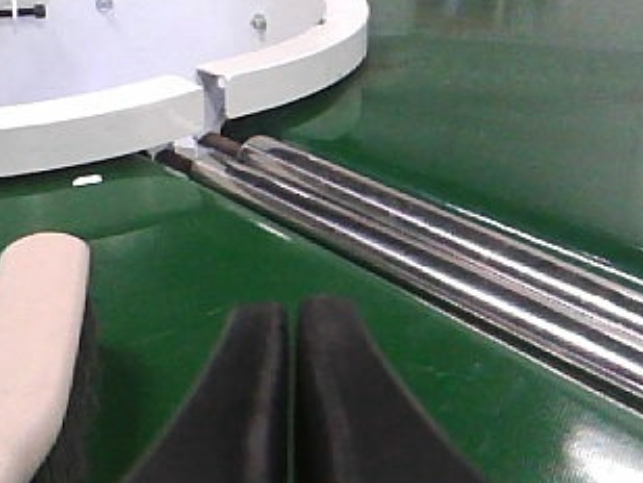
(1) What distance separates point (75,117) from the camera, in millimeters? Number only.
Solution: 633
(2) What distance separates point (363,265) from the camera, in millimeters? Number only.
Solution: 548
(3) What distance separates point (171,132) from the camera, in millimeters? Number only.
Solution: 675
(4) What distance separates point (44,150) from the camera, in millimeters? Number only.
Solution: 627
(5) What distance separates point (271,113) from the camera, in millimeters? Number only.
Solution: 765
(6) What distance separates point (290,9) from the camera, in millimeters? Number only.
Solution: 1003
